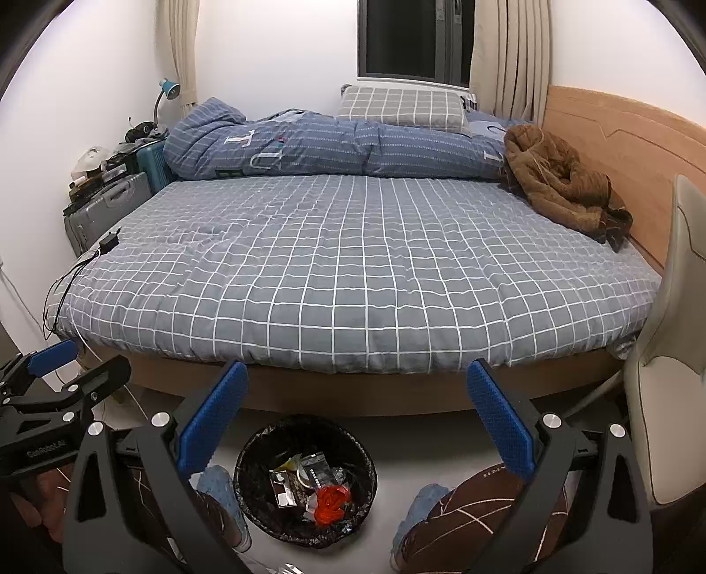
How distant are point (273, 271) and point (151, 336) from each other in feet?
0.89

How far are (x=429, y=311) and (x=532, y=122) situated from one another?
151.3cm

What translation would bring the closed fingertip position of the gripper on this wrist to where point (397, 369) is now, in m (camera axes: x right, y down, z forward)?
(0.056, 0.086, 0.264)

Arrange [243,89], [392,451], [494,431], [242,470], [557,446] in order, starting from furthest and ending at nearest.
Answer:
[243,89], [392,451], [242,470], [494,431], [557,446]

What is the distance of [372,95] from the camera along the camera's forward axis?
3.622 feet

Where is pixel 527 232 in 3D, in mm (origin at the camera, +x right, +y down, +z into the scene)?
(461, -153, 634)

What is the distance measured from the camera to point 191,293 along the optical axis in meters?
0.42

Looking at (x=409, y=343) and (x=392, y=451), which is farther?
(x=392, y=451)

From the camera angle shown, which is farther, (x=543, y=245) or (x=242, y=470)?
(x=543, y=245)

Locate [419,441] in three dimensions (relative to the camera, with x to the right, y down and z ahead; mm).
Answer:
(176, 452, 696)

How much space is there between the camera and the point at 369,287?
444mm

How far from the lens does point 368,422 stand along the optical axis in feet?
2.46

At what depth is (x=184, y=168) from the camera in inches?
40.73

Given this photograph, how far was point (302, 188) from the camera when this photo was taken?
0.90 meters

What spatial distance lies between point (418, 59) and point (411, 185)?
3.095ft

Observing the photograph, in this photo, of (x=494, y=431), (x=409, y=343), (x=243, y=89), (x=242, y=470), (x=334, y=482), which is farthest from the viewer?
(x=243, y=89)

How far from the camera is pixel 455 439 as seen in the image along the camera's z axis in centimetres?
68.9

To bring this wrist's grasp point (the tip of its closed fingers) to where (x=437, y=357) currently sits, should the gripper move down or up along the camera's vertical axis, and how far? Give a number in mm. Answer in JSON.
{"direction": "down", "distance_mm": 68}

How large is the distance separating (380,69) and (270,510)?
187.6cm

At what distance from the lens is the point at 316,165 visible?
100.3 centimetres

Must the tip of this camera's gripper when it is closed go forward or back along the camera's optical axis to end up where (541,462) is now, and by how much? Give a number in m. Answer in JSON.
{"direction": "back", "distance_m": 0.080}

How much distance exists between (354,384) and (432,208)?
1.819ft

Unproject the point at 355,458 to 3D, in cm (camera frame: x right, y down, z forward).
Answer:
(-0.8, 35.5, 48.8)

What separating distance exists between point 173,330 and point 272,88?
56.32 inches

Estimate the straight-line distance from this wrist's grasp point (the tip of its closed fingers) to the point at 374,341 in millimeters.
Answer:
263

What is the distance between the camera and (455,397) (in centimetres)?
49.3
